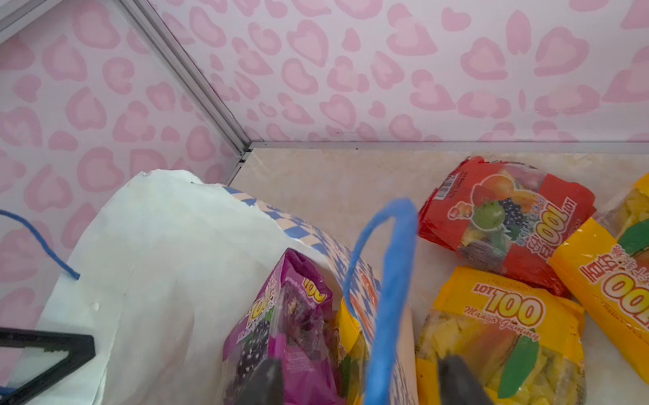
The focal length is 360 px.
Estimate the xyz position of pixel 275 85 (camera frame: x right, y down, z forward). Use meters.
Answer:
(-0.089, -0.206, 0.672)

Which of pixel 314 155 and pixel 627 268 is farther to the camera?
pixel 314 155

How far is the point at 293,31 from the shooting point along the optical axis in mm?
555

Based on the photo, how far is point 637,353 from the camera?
28.8 cm

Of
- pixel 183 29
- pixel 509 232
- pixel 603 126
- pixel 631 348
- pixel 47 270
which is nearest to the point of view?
pixel 631 348

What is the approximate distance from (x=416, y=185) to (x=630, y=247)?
28.4 cm

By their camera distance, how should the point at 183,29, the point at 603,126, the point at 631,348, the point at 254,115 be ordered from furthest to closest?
the point at 254,115, the point at 183,29, the point at 603,126, the point at 631,348

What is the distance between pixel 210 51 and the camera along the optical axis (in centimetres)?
67.5

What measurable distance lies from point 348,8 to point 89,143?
47.0 cm

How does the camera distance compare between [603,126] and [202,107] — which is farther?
[202,107]

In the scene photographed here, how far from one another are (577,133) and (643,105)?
0.081m

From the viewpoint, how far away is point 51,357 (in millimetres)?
274

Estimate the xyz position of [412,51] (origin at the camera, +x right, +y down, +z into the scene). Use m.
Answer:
(0.125, -0.202, 0.492)

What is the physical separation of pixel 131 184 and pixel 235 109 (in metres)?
0.496

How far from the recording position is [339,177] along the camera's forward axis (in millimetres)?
631

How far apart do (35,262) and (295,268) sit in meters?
0.515

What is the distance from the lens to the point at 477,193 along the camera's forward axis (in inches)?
16.43

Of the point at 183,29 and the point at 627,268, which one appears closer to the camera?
the point at 627,268

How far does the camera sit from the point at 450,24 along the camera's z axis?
436mm

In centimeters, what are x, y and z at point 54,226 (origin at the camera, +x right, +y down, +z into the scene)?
(-41.6, 3.1, 61.0)

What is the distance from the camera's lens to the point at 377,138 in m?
0.661

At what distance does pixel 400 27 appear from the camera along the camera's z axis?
18.56 inches

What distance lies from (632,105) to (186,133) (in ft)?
2.474
